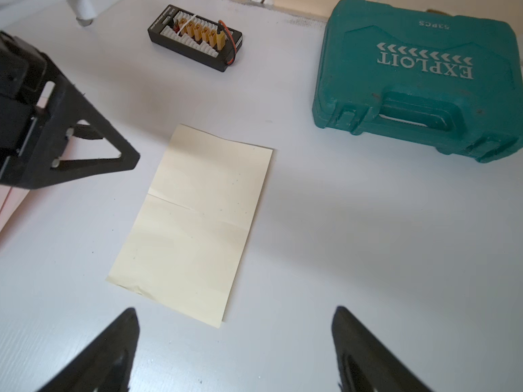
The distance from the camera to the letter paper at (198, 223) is 28.6 centimeters.
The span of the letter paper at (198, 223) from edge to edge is 14.1 centimeters.
